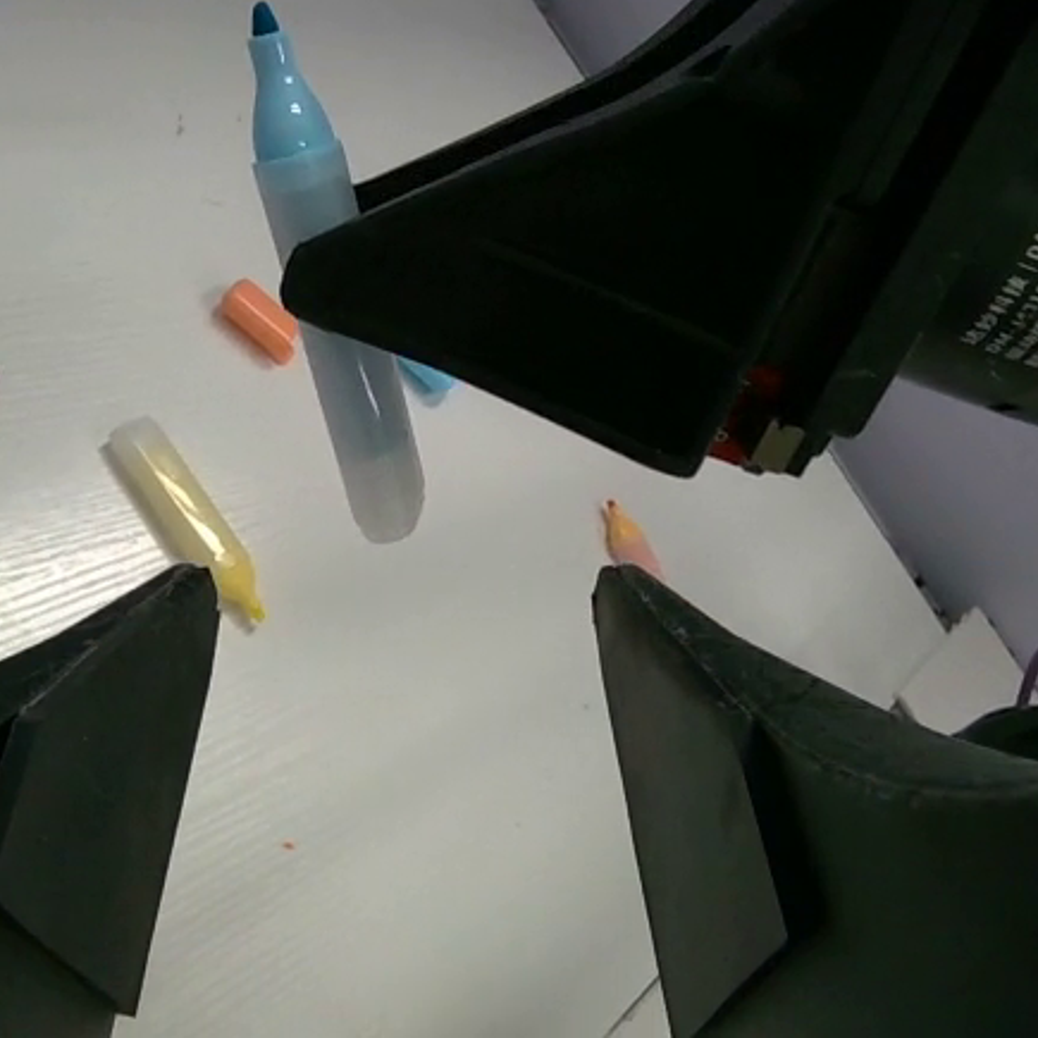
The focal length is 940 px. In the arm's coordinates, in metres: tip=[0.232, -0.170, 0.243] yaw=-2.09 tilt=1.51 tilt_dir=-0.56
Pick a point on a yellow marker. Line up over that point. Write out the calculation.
Yellow marker: at (149, 459)
Spot straight below the gripper: (44, 866)
Error right in the picture: about 0.004 m
Error up in the picture: about 0.161 m
Picture right, in the arm's axes = (cos(yaw), sin(yaw)) = (cos(-2.09), sin(-2.09)) = (-0.496, -0.868)
Picture up, in the arm's axes = (-sin(yaw), cos(yaw)) = (0.868, -0.496)
Move = error right * picture right + error up * picture up = 0.004 * (-0.496, -0.868) + 0.161 * (0.868, -0.496) = (0.138, -0.083) m
New position = tip + move = (0.232, -0.170) + (0.138, -0.083) = (0.370, -0.253) m
Distance to move = sqrt(0.138^2 + (-0.083)^2) = 0.161 m
Lined up already (within 0.02 m)? 0.161 >= 0.02, so no
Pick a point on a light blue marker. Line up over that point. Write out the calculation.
Light blue marker: at (301, 173)
Spot straight below the gripper: (44, 866)
Error right in the picture: about -0.031 m (as if seen from straight overhead; perspective puts the point's pixel right of the landing spot)
Error up in the picture: about 0.062 m
Picture right, in the arm's axes = (cos(yaw), sin(yaw)) = (cos(-2.09), sin(-2.09)) = (-0.496, -0.868)
Picture up, in the arm's axes = (-sin(yaw), cos(yaw)) = (0.868, -0.496)
Move = error right * picture right + error up * picture up = -0.031 * (-0.496, -0.868) + 0.062 * (0.868, -0.496) = (0.069, -0.004) m
New position = tip + move = (0.232, -0.170) + (0.069, -0.004) = (0.301, -0.174) m
Distance to move = sqrt(0.069^2 + (-0.004)^2) = 0.069 m
Lined up already (within 0.02 m)? 0.069 >= 0.02, so no
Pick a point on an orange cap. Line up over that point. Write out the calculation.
Orange cap: at (249, 309)
Spot straight below the gripper: (44, 866)
Error right in the picture: about 0.036 m
Error up in the picture: about 0.262 m
Picture right, in the arm's axes = (cos(yaw), sin(yaw)) = (cos(-2.09), sin(-2.09)) = (-0.496, -0.868)
Picture up, in the arm's axes = (-sin(yaw), cos(yaw)) = (0.868, -0.496)
Move = error right * picture right + error up * picture up = 0.036 * (-0.496, -0.868) + 0.262 * (0.868, -0.496) = (0.210, -0.161) m
New position = tip + move = (0.232, -0.170) + (0.210, -0.161) = (0.442, -0.331) m
Distance to move = sqrt(0.210^2 + (-0.161)^2) = 0.265 m
Lined up already (within 0.02 m)? 0.265 >= 0.02, so no
